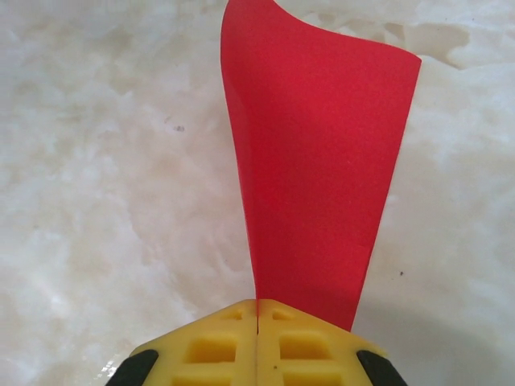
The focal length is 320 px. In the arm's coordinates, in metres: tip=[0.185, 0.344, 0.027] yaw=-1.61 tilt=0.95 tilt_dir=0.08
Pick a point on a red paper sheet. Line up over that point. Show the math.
Red paper sheet: pixel (319, 98)
Spot straight below the gripper: (268, 323)
Offset right in the picture ≈ 0.025 m
Offset up in the picture ≈ 0.095 m
Picture right, in the arm's axes = (cos(yaw), sin(yaw)) = (cos(-1.61), sin(-1.61)) = (-0.039, -0.999)
Picture up, in the arm's axes = (-sin(yaw), cos(yaw)) = (0.999, -0.039)
Move = offset right * picture right + offset up * picture up = 0.025 * (-0.039, -0.999) + 0.095 * (0.999, -0.039) = (0.094, -0.029) m
New position = tip + move = (0.185, 0.344) + (0.094, -0.029) = (0.279, 0.315) m
Distance to move = sqrt(0.094^2 + (-0.029)^2) = 0.098 m
Lined up already (within 0.02 m)? 0.098 >= 0.02, so no
